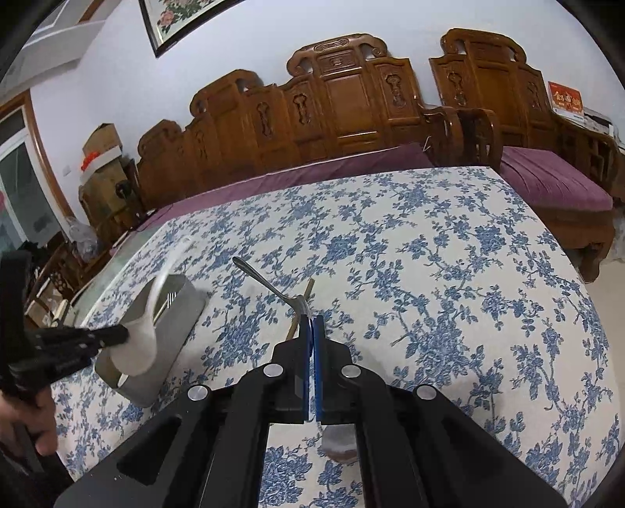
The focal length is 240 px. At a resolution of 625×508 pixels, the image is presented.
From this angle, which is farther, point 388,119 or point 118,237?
point 118,237

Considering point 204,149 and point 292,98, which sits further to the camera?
point 204,149

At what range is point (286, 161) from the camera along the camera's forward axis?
1.21 meters

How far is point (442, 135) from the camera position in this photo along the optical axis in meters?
0.61

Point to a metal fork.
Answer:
(270,287)

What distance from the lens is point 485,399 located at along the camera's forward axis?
0.14m

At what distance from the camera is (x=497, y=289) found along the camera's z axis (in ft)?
0.71

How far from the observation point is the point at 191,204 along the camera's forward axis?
131.1cm

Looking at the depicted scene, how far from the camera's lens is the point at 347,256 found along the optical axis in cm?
34.2

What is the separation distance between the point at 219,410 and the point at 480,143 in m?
0.87

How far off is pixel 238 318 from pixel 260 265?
0.351 ft

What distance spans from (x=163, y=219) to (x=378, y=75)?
1.48 m

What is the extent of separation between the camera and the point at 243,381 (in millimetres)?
72

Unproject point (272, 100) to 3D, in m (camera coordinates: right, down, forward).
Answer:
(-0.206, -0.876, 1.069)

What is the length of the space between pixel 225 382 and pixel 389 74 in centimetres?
128.9

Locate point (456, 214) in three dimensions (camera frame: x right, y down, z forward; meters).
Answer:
(0.239, -0.081, 0.341)

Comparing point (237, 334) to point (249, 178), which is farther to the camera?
point (249, 178)

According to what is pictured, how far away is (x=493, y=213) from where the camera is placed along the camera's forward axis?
31.3 centimetres
